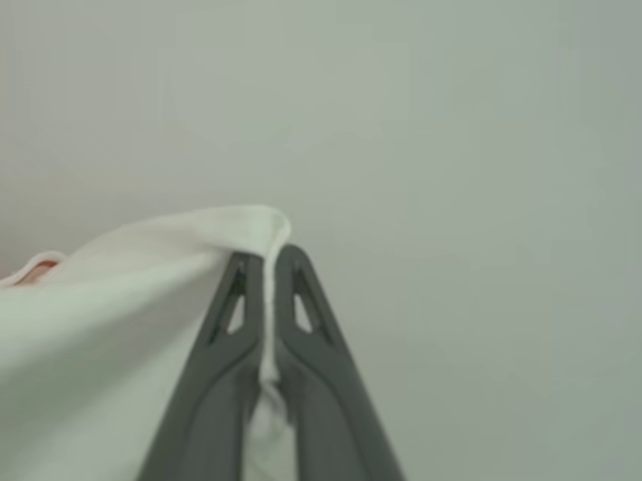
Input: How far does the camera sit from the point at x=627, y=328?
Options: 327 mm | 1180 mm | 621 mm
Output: 327 mm
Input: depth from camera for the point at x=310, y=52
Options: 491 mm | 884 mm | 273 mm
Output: 273 mm
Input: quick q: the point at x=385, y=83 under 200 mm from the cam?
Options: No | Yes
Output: No
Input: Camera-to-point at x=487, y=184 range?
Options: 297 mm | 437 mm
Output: 297 mm
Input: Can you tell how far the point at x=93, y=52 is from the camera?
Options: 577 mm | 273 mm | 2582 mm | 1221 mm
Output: 273 mm
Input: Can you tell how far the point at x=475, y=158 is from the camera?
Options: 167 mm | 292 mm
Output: 292 mm
